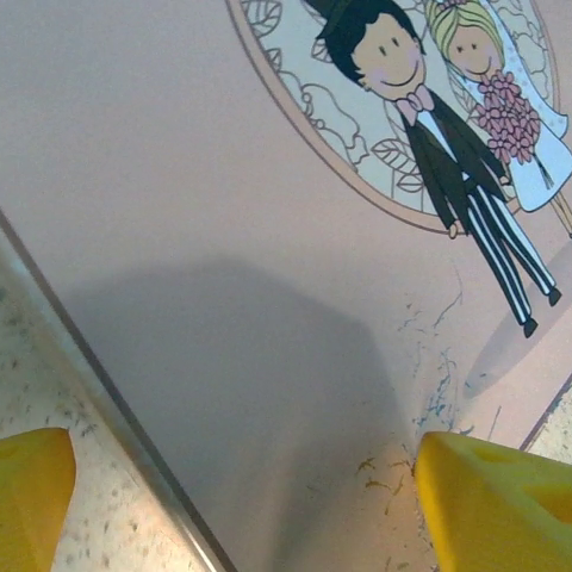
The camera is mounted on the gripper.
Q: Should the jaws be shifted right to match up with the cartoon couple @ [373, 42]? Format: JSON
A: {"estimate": true}
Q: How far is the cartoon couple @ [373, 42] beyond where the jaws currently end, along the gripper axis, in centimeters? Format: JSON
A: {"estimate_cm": 6.0}
